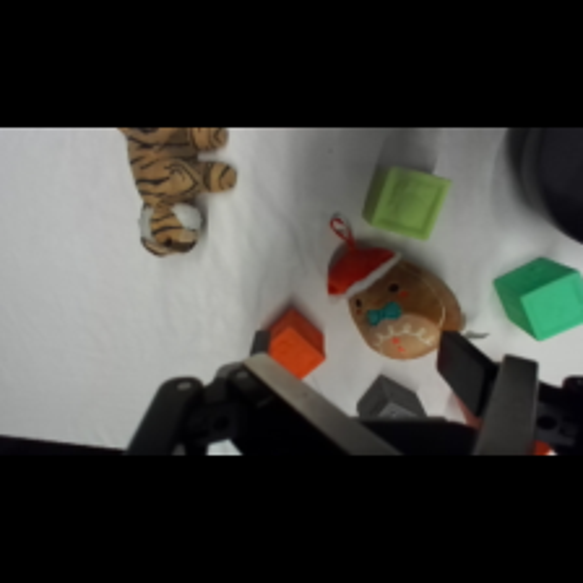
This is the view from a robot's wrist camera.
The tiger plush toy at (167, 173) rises 3 in from the table.
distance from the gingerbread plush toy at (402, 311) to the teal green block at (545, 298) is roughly 6 in
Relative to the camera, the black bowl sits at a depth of 12 in.
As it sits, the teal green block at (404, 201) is 2 in tall.
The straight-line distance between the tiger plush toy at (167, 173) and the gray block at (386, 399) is 13 in.
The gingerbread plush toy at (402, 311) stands 4 in high.
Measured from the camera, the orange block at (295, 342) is 13 in away.
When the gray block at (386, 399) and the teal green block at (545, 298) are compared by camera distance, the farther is the gray block.
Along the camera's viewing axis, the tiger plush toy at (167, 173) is 11 in out.
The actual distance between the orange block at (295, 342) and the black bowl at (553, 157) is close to 12 in.
